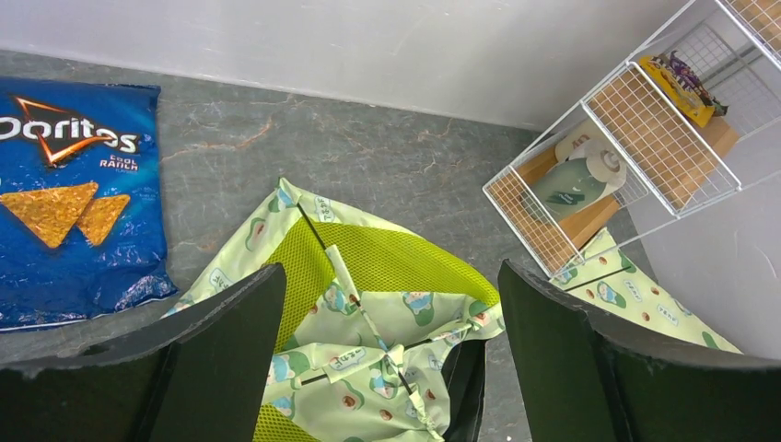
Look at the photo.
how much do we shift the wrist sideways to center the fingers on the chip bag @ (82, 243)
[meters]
Around 0.323m to the left.
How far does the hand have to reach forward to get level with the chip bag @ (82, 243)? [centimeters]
About 16.3cm along the axis.
